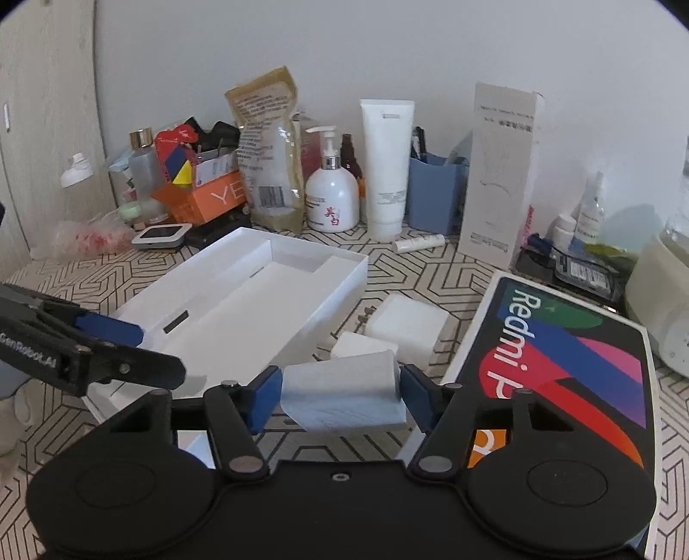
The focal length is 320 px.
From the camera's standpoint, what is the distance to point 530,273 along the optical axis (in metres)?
0.334

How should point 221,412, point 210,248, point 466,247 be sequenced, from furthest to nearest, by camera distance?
1. point 466,247
2. point 210,248
3. point 221,412

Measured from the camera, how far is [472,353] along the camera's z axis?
0.653 feet

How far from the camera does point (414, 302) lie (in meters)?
0.260

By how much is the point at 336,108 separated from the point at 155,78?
54.8cm

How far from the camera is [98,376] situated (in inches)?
4.35

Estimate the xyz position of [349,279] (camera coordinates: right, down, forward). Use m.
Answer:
(0.009, -0.018, 0.284)

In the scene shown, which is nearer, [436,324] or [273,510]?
[273,510]

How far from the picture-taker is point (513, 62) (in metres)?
0.296

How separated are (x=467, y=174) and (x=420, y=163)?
6.6 centimetres

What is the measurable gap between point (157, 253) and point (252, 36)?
43.7 cm

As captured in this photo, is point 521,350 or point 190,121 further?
point 190,121

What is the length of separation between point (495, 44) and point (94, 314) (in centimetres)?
54.7

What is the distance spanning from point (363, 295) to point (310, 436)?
0.162 m

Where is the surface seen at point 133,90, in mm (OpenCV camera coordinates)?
(-586, -597, 626)

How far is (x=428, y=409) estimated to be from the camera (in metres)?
0.097

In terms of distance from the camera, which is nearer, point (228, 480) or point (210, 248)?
point (228, 480)

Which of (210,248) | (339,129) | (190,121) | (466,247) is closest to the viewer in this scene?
(210,248)

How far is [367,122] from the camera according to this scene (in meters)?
0.325

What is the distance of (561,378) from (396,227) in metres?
0.283

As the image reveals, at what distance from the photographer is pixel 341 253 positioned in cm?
32.0

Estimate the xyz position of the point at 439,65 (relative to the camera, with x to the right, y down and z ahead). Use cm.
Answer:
(14.2, -33.2, 35.1)

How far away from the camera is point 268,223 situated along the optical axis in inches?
17.23
